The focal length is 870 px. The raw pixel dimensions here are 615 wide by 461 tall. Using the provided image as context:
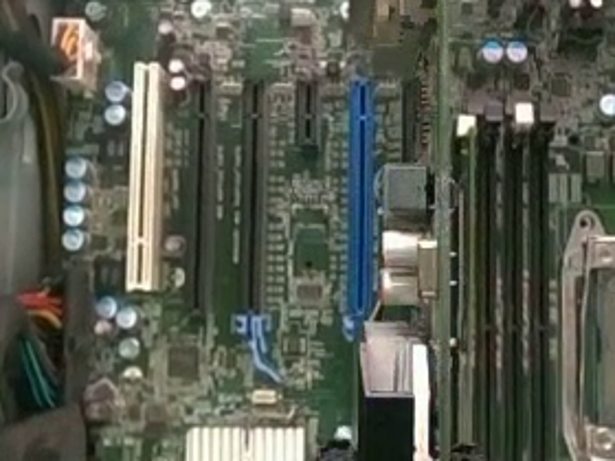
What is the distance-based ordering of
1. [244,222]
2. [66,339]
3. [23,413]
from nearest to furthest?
[23,413], [66,339], [244,222]

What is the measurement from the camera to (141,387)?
33.5cm

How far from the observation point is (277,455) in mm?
327

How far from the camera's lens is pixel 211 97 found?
340 mm

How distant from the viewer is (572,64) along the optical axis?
33.4 cm

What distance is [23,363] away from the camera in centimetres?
29.8

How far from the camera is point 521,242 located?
0.329 meters

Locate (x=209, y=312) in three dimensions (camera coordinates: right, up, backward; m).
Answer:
(-0.037, -0.031, -0.335)

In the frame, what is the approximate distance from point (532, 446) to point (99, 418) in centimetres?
16.3

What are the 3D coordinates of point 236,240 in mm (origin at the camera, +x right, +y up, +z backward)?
(-27, -4, -337)

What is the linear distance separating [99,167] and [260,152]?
2.46 inches

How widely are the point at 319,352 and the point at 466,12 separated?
0.477 ft

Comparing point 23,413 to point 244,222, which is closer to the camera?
point 23,413

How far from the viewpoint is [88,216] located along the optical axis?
338 mm

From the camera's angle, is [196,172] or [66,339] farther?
[196,172]

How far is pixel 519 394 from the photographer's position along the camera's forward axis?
12.74 inches

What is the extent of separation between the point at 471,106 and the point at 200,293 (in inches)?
4.96
